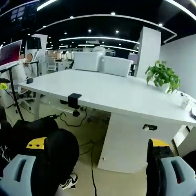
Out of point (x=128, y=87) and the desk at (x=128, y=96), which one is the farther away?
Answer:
Point (x=128, y=87)
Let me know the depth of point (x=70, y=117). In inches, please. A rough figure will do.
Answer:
53 in
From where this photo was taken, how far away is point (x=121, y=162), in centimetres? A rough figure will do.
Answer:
49 cm
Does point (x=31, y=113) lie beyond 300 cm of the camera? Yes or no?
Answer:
No
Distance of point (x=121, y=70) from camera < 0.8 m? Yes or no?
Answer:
No
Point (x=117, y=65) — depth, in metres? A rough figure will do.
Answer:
1.06 m
